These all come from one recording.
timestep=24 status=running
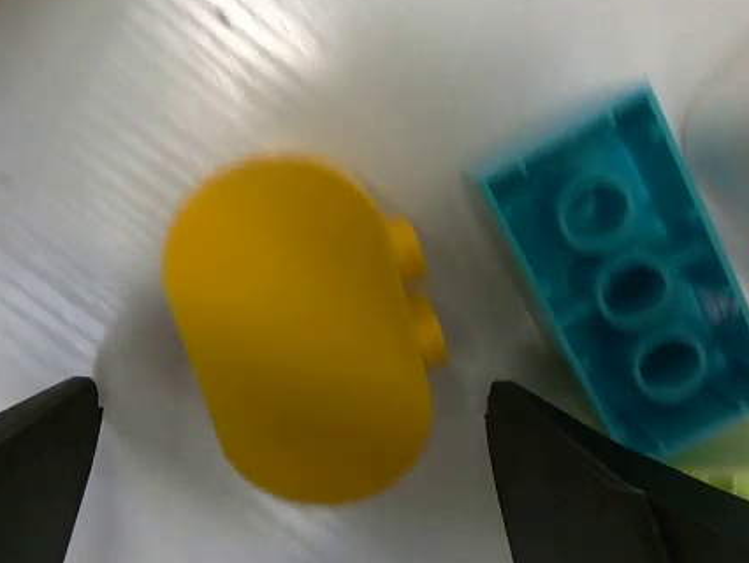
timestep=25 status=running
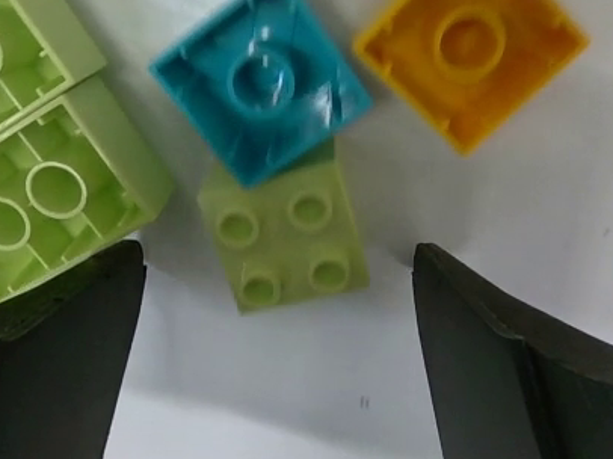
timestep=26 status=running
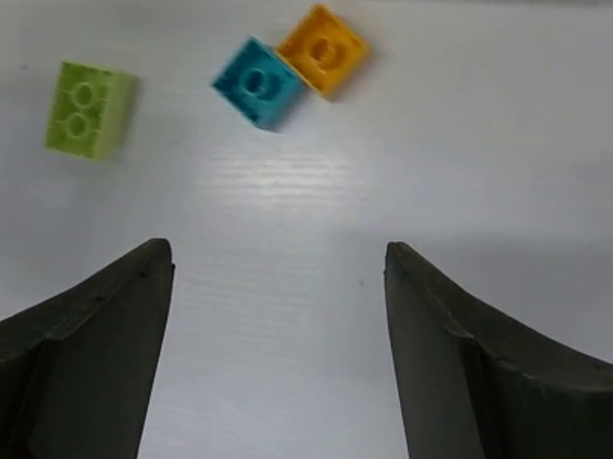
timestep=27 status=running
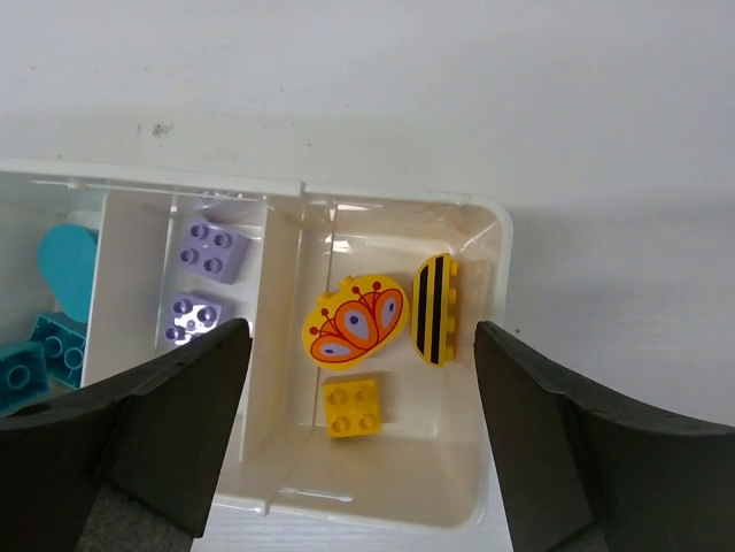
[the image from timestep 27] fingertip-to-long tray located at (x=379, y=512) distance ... 9.6 cm
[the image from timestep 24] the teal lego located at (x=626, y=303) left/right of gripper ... right
